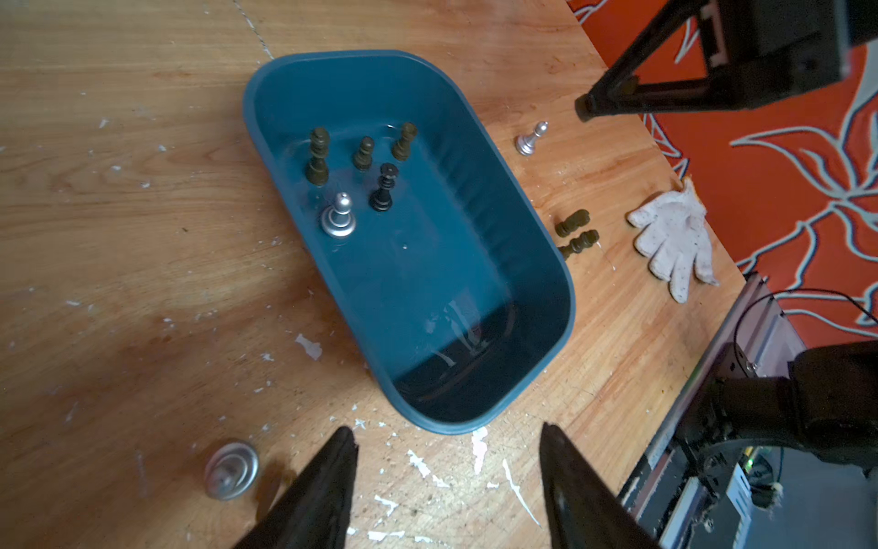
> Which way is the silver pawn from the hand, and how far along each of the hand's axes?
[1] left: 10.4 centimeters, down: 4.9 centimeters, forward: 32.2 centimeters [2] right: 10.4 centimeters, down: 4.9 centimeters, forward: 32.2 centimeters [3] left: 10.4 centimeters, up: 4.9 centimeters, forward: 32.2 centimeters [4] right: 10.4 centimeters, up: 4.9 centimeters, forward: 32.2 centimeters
4
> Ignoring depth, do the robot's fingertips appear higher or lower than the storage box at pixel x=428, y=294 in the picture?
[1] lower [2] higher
1
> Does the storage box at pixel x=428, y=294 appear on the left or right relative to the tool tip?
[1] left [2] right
1
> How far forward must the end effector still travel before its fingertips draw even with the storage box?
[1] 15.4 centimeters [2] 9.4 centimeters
1
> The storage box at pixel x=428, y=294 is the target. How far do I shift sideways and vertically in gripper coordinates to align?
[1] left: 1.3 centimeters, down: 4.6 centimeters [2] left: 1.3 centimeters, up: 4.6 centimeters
1
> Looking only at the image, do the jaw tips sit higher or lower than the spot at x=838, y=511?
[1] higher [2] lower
1
